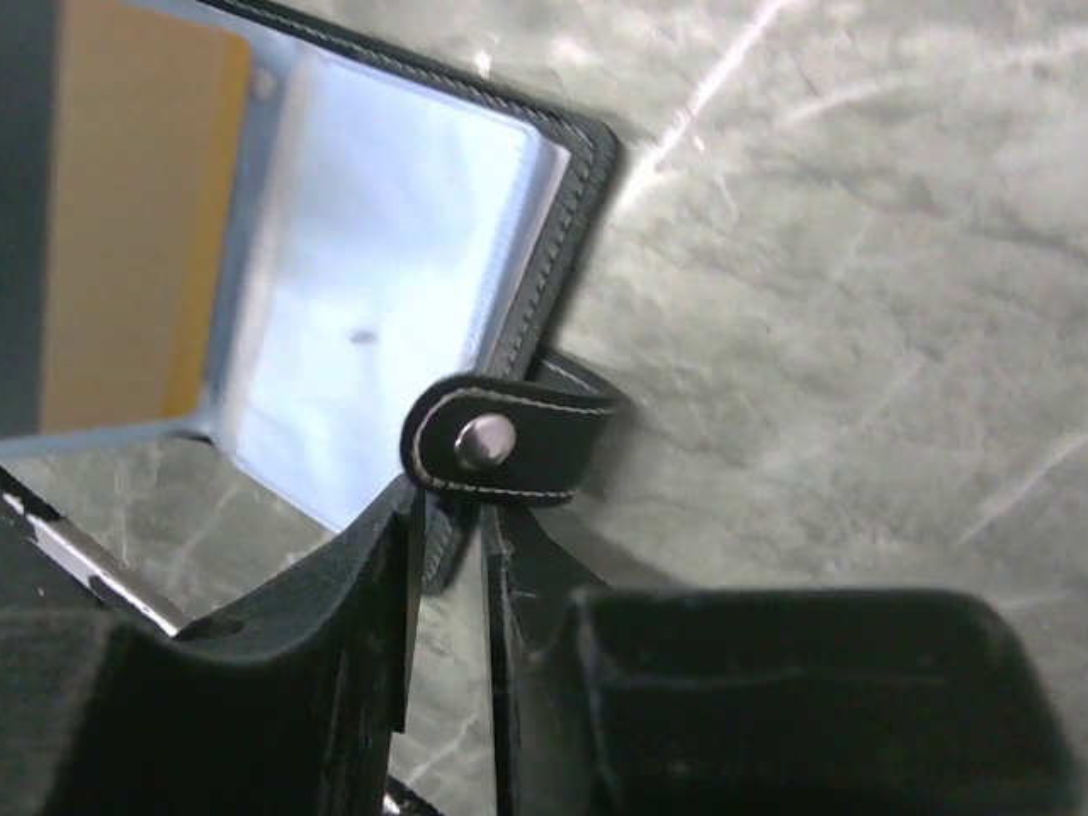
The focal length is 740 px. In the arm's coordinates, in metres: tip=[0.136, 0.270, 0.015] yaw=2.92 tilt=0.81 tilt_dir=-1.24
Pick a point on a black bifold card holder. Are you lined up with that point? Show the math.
Black bifold card holder: pixel (215, 228)
Where the gripper would land if lowered vertically: (473, 485)
Gap right in the image ≈ -0.057 m
Gap up in the image ≈ 0.054 m
Image right, in the arm's axes = (cos(yaw), sin(yaw)) = (cos(2.92), sin(2.92)) = (-0.976, 0.220)
Image up, in the arm's axes = (-sin(yaw), cos(yaw)) = (-0.220, -0.976)
Move = gap right * image right + gap up * image up = -0.057 * (-0.976, 0.220) + 0.054 * (-0.220, -0.976) = (0.044, -0.065) m
Target = tip + move = (0.136, 0.270) + (0.044, -0.065) = (0.180, 0.205) m
Distance to move = sqrt(0.044^2 + (-0.065)^2) = 0.078 m
Lined up (within 0.02 m)? 0.078 >= 0.02, so no
